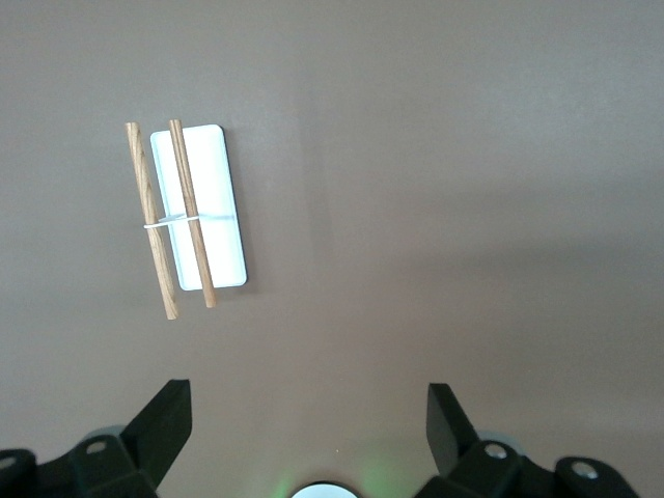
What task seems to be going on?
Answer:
The gripper seems to be approaching a small object on a plain surface, perhaps to pick it up.
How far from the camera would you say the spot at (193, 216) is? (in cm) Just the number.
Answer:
50.7
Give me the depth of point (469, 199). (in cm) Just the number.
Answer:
58.7
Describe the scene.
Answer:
A pale, rounded rectangular piece with two wooden rods sits on a plain grey-brown surface, toward the upper left. Two black gripper fingers reach in from the bottom corners. Between them, at the bottom edge, is a bright white rounded shape with a faint green glow around it.
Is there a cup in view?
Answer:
No, there is no cup in view.
